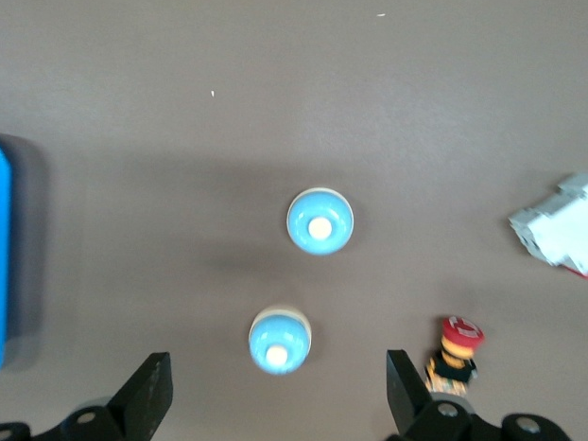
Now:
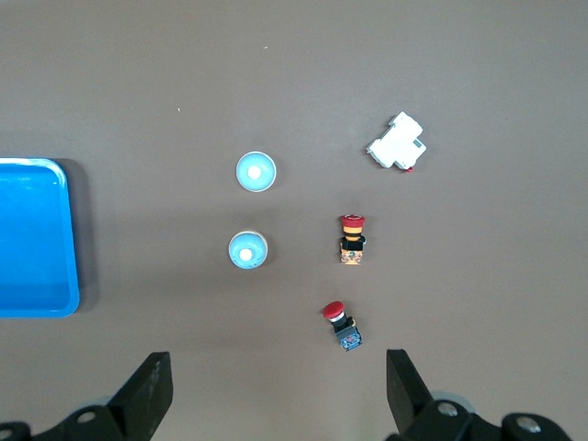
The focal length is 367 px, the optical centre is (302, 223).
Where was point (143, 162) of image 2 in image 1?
[139, 167]
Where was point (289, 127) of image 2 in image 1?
[390, 158]
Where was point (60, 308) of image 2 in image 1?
out of view
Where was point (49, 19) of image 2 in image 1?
out of view
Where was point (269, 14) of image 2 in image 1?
out of view
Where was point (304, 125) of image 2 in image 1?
[416, 160]
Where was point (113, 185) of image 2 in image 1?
[87, 193]
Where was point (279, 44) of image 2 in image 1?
[405, 13]
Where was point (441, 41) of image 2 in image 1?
out of view
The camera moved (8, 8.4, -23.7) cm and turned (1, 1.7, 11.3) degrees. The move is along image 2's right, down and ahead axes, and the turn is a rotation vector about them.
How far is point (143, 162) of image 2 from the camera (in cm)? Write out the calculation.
Match in image 1: (139, 167)
Lens distortion: small
Without the rotation = (139, 167) rotated by (-1, -1.7, -11.3) degrees = (119, 207)
Parallax in y = 207 - 162 = 45 px
Pixels from centre = 207 - 223 = -16 px
Depth = (focal length * move down - pixels from centre * move ahead) / parallax = (367 * 8.4 - (-16) * (-23.7)) / 45 = (3082.8 - 379.2) / 45 = 2703.6 / 45 = 60.1 cm
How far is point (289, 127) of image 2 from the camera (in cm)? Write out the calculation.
Match in image 1: (390, 158)
Lens distortion: small
Without the rotation = (390, 158) rotated by (-1, -1.7, -11.3) degrees = (365, 150)
Parallax in x = 365 - 289 = 76 px
Pixels from centre = 365 - 302 = 63 px
Depth = (focal length * move right - pixels from centre * move ahead) / parallax = (367 * 8 - 63 * (-23.7)) / 76 = (2936 - (-1493.1)) / 76 = 4429.1 / 76 = 58.3 cm
